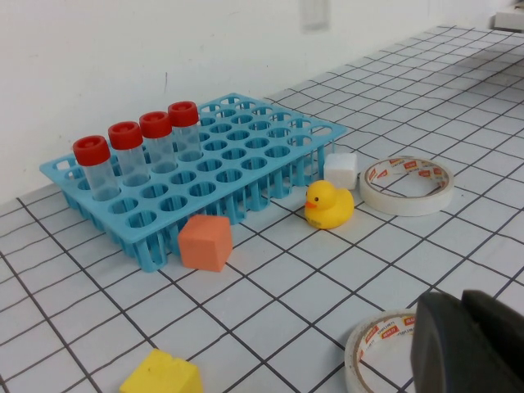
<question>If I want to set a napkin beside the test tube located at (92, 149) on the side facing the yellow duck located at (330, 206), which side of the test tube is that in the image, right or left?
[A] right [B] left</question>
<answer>A</answer>
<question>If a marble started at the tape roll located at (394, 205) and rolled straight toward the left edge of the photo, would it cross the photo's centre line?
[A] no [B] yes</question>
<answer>B</answer>
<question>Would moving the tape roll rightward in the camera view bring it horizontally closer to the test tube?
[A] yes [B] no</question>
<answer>B</answer>
